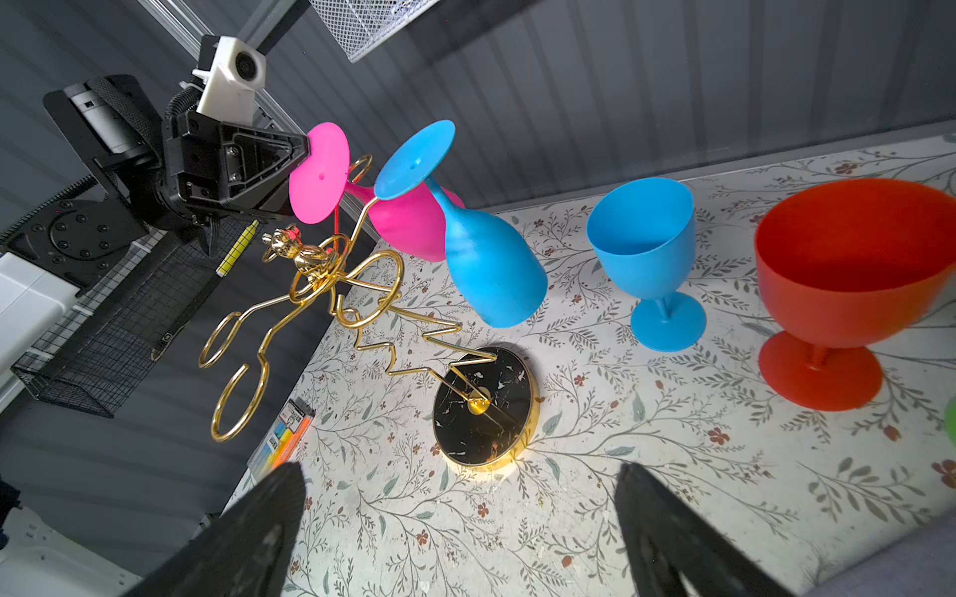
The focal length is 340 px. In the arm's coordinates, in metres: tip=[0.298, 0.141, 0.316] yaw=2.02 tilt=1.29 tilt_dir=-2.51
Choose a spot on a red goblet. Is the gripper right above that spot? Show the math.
Red goblet: at (854, 243)
Where the gripper would land: (646, 584)
Gap right in the image ~ 0.212 m
Gap up in the image ~ 0.149 m
Image right, in the arm's axes = (cos(yaw), sin(yaw)) = (cos(2.02), sin(2.02)) = (-0.434, 0.901)
Image up, in the arm's axes = (-sin(yaw), cos(yaw)) = (-0.901, -0.434)
Move = gap right * image right + gap up * image up = 0.212 * (-0.434, 0.901) + 0.149 * (-0.901, -0.434) = (-0.226, 0.126) m
Target = tip + move = (0.298, 0.141) + (-0.226, 0.126) = (0.072, 0.267) m
Distance to move = sqrt((-0.226)**2 + 0.126**2) = 0.259 m
Lined up (within 0.02 m)? 0.259 >= 0.02, so no
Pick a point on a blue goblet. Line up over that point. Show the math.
Blue goblet: at (642, 237)
Where the gripper would land: (646, 584)
Gap right in the image ~ 0.107 m
Gap up in the image ~ 0.240 m
Image right, in the arm's axes = (cos(yaw), sin(yaw)) = (cos(2.02), sin(2.02)) = (-0.434, 0.901)
Image up, in the arm's axes = (-sin(yaw), cos(yaw)) = (-0.901, -0.434)
Move = gap right * image right + gap up * image up = 0.107 * (-0.434, 0.901) + 0.240 * (-0.901, -0.434) = (-0.263, -0.008) m
Target = tip + move = (0.298, 0.141) + (-0.263, -0.008) = (0.035, 0.133) m
Distance to move = sqrt((-0.263)**2 + (-0.008)**2) = 0.263 m
Lined up before the move (within 0.02 m)? 0.263 >= 0.02, so no
